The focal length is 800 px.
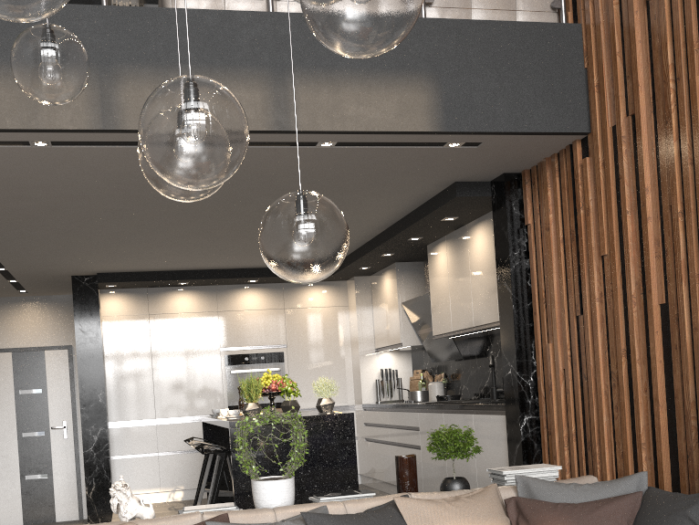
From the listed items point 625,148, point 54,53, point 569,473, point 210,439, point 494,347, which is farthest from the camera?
point 210,439

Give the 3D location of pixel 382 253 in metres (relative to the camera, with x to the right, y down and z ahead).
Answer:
(0.30, -0.07, 7.48)

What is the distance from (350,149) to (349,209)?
4.87ft

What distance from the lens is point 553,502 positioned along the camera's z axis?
3.53 m

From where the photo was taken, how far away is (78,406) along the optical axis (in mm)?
9099

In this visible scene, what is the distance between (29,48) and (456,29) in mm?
2999

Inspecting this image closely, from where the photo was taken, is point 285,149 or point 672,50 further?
point 285,149

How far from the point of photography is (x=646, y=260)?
4103 millimetres

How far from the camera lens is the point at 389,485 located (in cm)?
783

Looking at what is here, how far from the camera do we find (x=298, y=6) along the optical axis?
443cm

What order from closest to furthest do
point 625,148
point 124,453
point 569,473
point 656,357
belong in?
1. point 656,357
2. point 625,148
3. point 569,473
4. point 124,453

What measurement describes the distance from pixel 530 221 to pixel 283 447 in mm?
2238

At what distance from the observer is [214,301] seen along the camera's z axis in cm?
867

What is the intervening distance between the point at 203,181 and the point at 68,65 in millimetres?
510

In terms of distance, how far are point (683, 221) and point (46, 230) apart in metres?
4.33

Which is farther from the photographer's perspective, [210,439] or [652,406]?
[210,439]

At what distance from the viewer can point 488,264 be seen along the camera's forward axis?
238 inches

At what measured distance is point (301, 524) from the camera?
3.25 meters

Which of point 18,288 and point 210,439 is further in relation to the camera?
point 18,288

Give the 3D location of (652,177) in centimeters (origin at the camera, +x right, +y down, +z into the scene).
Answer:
(148, -40, 413)

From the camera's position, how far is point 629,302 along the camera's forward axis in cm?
424

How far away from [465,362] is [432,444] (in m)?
3.41

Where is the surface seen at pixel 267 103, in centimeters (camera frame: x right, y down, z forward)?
(-41, -79, 419)
